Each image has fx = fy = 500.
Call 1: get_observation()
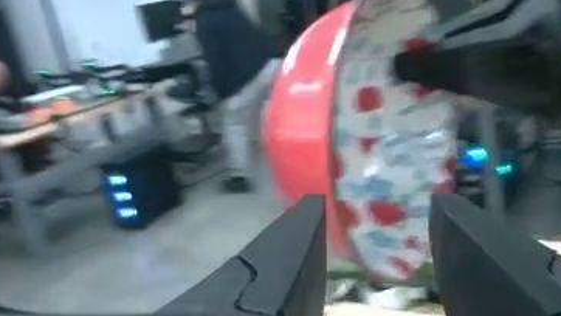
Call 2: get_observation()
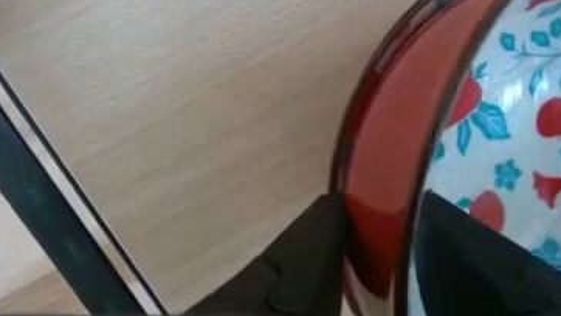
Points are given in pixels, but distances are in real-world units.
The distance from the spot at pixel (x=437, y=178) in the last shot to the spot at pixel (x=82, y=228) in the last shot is 9 centimetres.
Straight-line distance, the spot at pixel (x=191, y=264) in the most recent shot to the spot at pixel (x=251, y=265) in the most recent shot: 10 centimetres.
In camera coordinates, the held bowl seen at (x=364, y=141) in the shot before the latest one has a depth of 24 centimetres.
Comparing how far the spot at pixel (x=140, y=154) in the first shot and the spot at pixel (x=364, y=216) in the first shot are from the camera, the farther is the spot at pixel (x=140, y=154) in the first shot.
